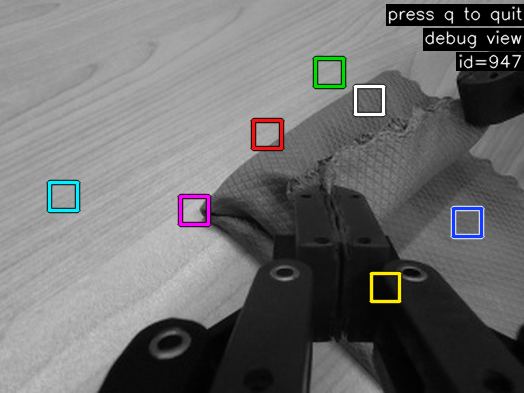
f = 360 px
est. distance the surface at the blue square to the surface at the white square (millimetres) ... 69
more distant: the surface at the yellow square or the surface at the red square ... surface at the red square
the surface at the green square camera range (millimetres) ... 197
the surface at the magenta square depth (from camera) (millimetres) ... 141
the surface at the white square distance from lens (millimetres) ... 162
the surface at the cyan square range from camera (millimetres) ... 140
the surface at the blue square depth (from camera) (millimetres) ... 140
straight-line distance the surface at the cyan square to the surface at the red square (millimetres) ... 87
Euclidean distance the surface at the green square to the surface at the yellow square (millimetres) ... 158
